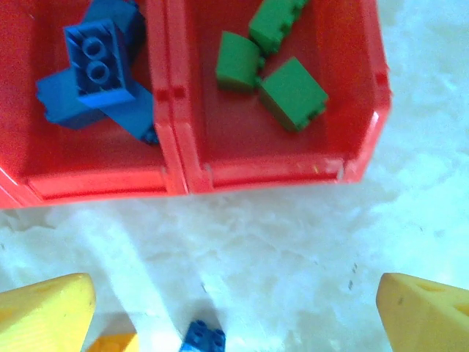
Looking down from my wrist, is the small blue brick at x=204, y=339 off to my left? Yes.
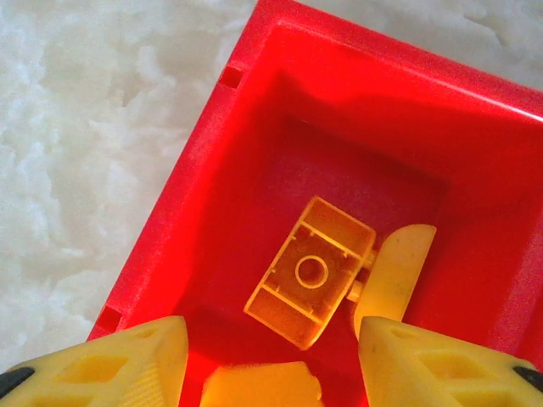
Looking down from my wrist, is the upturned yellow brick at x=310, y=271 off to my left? No.
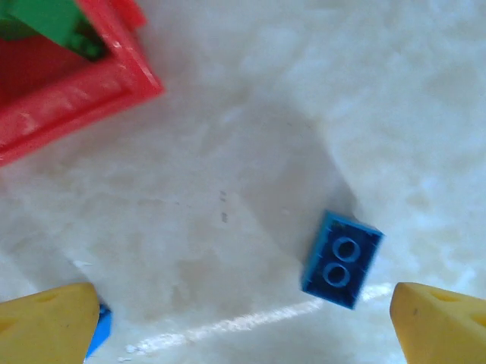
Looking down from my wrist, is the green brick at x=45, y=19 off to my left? Yes.
